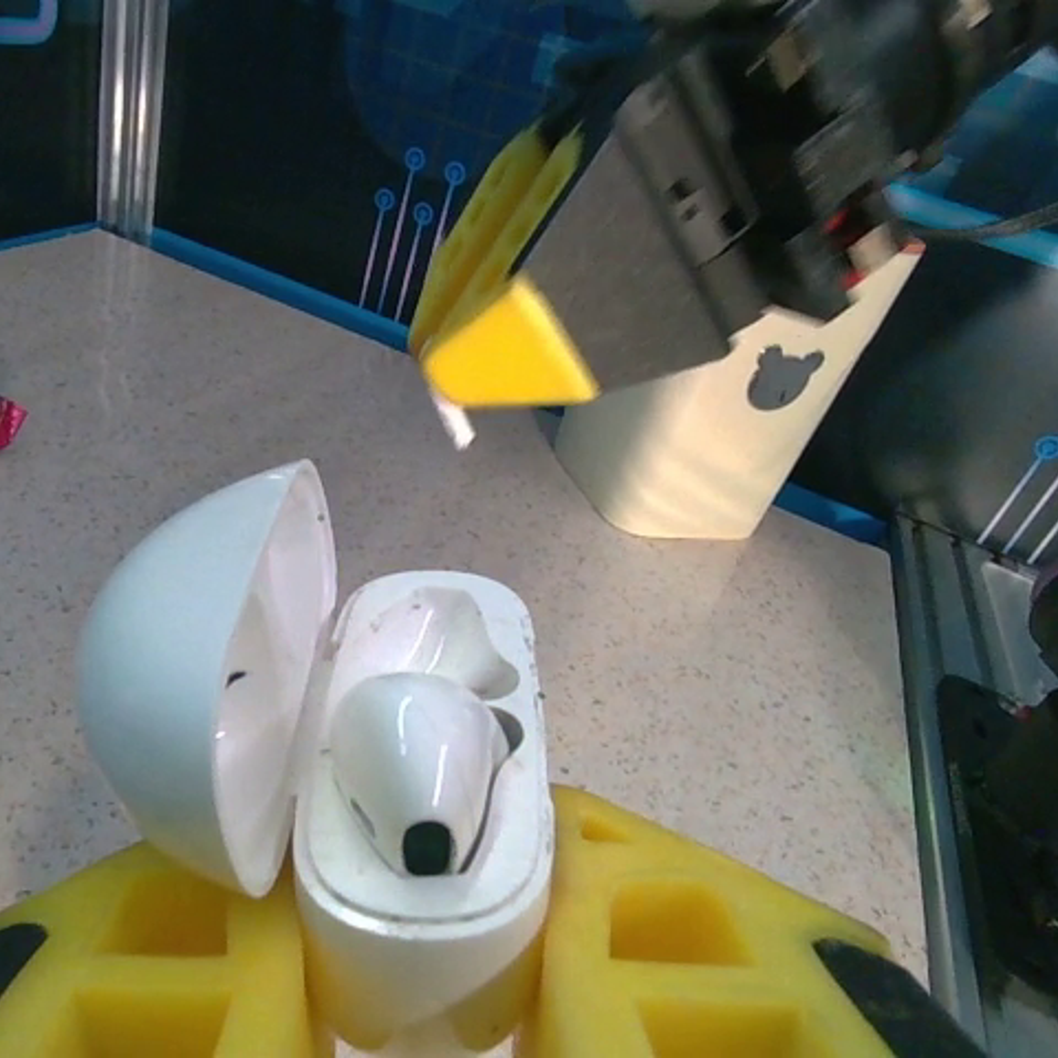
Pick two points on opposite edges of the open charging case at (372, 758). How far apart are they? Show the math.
Actual size ≈ 4.3 cm
Opposite edges: (150, 536), (539, 925)
Size in pixels = √((539 − 150)² + (925 − 536)²) = 550 px
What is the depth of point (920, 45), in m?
0.18
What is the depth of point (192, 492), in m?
0.46
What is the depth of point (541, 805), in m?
0.07
